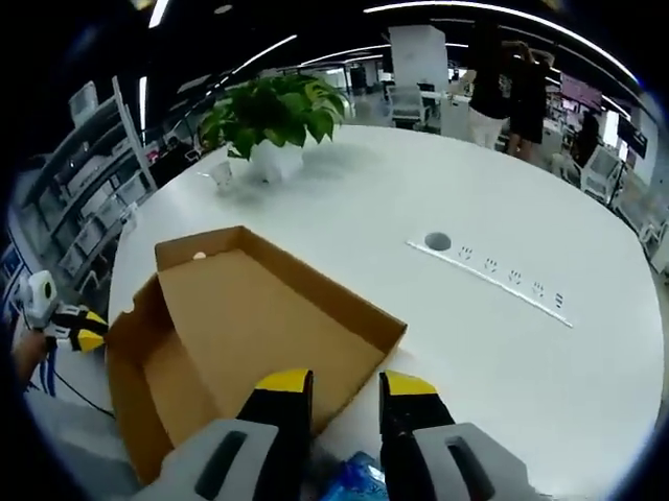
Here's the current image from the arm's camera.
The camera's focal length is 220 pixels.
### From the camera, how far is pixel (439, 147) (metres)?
0.582 m

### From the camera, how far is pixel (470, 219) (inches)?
13.2 in

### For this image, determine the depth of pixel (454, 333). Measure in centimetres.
21.7 cm

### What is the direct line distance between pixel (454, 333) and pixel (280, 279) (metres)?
0.224 m

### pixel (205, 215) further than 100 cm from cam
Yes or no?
No

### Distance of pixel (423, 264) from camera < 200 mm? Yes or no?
No

